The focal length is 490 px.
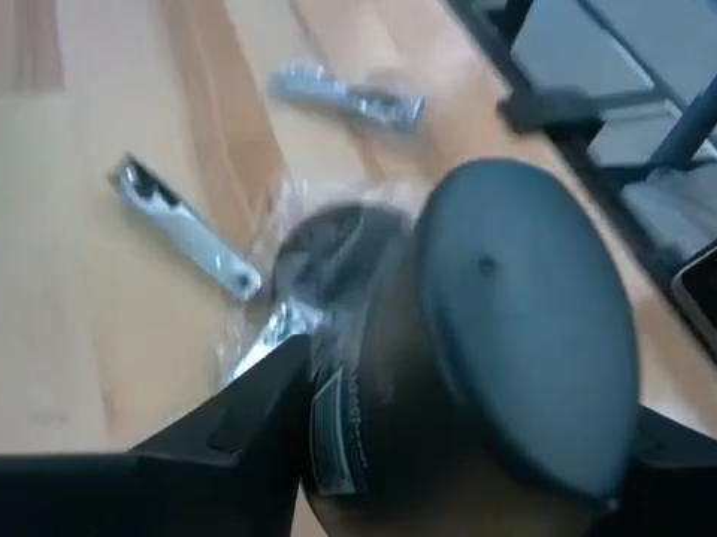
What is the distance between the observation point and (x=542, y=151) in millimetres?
258

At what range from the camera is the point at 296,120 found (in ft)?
0.801

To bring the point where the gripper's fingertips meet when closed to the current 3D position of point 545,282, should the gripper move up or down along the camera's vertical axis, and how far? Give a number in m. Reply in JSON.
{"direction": "up", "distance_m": 0.019}

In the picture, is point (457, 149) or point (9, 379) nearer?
point (9, 379)

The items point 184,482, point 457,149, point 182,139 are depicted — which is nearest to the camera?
point 184,482

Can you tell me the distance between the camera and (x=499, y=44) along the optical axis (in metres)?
0.304

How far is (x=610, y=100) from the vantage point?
1.640m

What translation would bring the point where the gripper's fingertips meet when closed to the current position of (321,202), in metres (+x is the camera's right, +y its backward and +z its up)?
(-0.028, -0.109, 0.050)

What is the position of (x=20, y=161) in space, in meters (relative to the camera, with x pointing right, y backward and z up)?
(-0.146, -0.208, 0.046)

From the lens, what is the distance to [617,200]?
0.805 feet

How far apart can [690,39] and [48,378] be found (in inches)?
93.34

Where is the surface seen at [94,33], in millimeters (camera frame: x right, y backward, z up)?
(-140, -258, 125)

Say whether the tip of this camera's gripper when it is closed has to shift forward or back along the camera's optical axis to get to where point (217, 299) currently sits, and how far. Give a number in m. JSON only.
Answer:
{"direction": "forward", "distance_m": 0.078}

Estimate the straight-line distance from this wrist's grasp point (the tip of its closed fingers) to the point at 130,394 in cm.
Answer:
10.7

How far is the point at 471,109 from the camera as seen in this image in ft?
0.877

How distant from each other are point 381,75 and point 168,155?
0.413 feet

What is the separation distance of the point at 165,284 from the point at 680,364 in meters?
0.213

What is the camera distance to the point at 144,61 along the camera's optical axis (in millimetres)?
251

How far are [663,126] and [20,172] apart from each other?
188.0 cm

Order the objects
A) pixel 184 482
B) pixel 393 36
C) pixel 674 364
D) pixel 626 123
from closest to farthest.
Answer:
pixel 184 482 < pixel 674 364 < pixel 393 36 < pixel 626 123

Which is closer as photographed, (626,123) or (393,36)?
(393,36)

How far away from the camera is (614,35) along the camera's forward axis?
1825 millimetres

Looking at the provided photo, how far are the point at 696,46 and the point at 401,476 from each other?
234.2 cm

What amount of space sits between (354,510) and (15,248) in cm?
18.1

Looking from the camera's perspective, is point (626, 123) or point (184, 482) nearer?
point (184, 482)

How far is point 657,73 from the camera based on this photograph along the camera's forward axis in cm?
170.2

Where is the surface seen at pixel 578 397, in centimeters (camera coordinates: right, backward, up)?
(2.2, -4.7, -1.3)
